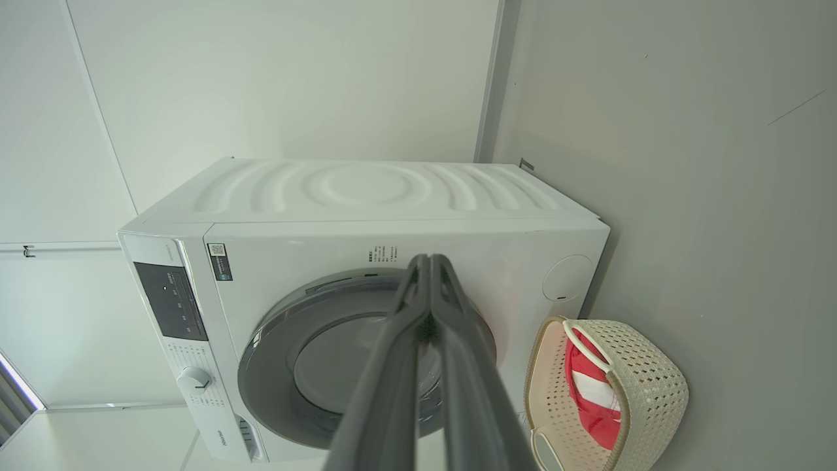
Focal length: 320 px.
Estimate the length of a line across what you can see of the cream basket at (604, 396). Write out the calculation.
True size ≈ 27.9 cm
Edges: (525, 391), (686, 403)
Apparent size = sqrt((686 - 525)^2 + (403 - 391)^2) = 161 px
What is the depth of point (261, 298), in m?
0.508
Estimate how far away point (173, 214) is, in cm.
48.1
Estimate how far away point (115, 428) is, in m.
1.251
